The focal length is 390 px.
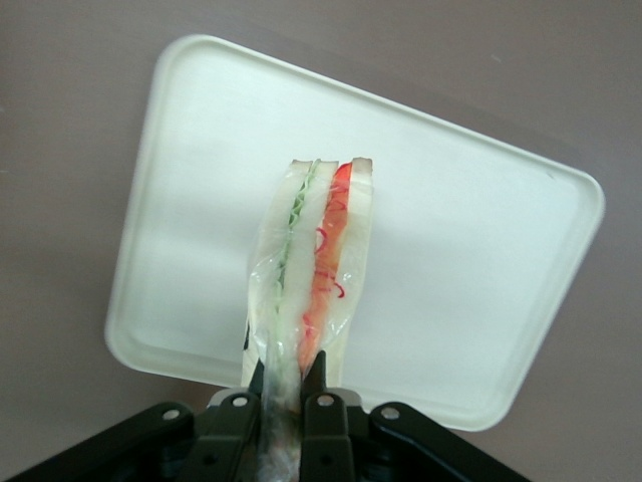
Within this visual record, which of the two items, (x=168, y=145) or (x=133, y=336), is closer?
(x=168, y=145)

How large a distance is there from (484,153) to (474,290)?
0.12 meters

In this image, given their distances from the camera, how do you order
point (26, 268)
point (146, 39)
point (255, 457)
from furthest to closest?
point (26, 268), point (146, 39), point (255, 457)

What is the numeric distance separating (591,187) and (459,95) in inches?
5.92

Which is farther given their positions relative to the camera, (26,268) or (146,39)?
(26,268)

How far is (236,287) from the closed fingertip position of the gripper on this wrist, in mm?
172

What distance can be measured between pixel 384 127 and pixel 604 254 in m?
0.25

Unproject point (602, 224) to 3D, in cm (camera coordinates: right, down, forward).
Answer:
(25.8, -2.0, 35.7)

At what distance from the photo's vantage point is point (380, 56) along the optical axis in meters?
0.29

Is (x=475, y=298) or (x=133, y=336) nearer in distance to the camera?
(x=133, y=336)

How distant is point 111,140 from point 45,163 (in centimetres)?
5.1

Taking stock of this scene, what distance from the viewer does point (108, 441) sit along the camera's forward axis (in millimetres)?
98

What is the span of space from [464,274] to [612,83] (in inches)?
7.83

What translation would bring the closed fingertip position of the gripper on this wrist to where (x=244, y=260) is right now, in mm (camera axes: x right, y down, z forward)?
(-53, -41, 155)

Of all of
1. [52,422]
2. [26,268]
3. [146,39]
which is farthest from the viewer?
[52,422]

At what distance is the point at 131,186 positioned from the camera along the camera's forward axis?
0.29m

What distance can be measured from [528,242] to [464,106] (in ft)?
0.45

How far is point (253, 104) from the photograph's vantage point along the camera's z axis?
28.8cm

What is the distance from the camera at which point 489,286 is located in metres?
0.36

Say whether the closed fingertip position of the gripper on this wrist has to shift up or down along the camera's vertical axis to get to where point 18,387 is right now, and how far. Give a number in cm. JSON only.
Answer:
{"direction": "down", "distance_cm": 6.6}

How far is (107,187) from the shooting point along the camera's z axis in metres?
0.29

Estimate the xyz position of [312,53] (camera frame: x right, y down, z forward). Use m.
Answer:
(-0.008, -0.142, 0.286)

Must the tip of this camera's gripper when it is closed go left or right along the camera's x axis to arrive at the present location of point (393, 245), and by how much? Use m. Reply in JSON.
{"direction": "right", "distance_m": 0.072}

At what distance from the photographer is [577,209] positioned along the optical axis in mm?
348

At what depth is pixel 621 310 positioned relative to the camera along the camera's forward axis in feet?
1.27

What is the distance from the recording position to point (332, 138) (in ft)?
0.99

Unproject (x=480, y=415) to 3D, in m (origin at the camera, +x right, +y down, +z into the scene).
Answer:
(0.162, 0.174, 0.398)
